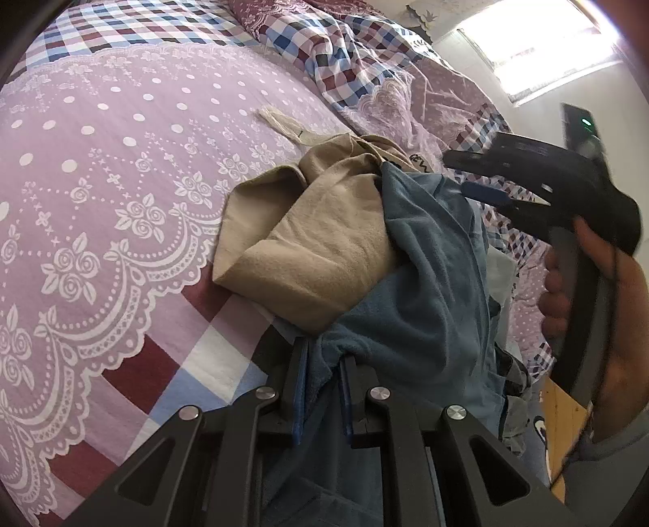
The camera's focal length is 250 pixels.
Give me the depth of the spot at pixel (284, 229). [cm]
13.2 centimeters.
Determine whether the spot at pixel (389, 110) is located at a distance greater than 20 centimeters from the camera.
Yes.
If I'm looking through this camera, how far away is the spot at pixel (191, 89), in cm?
14.7 centimeters.
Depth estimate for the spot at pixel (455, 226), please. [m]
0.168 meters.
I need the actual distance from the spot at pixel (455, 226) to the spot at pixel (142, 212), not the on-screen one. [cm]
20.0 centimeters.
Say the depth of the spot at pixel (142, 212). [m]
0.091 meters.
